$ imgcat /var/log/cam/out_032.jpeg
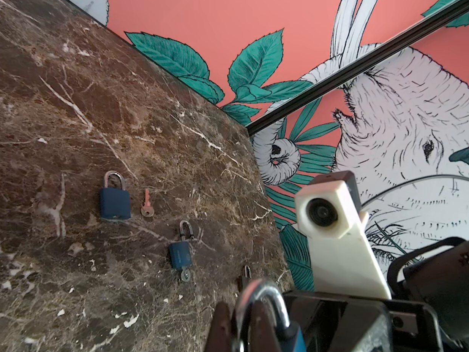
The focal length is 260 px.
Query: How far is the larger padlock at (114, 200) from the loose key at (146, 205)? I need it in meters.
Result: 0.061 m
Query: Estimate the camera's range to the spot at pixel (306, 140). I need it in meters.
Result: 0.887 m
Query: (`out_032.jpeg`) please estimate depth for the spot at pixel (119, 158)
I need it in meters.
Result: 0.389 m
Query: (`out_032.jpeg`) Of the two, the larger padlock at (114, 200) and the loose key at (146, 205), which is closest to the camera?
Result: The larger padlock
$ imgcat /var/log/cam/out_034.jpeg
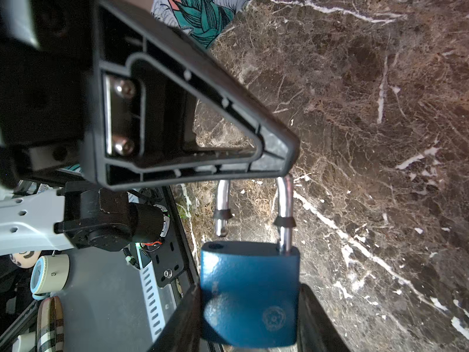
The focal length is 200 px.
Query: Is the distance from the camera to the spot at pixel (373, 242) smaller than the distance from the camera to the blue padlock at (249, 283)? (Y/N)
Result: N
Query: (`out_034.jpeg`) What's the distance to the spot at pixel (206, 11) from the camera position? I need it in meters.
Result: 0.454 m
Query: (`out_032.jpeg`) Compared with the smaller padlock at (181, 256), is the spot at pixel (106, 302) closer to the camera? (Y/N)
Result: Y
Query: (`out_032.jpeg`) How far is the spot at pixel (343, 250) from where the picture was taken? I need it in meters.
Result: 0.176 m
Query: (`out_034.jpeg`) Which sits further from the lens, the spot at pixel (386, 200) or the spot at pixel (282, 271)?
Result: The spot at pixel (386, 200)
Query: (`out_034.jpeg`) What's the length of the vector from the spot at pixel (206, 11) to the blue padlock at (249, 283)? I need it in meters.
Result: 0.539 m
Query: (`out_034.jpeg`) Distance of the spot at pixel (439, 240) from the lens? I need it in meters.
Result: 0.173 m
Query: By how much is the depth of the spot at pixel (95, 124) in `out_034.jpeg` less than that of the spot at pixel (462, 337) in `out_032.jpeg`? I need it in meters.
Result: 0.100 m
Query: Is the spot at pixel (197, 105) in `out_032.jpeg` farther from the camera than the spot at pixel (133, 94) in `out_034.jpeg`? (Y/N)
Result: Y
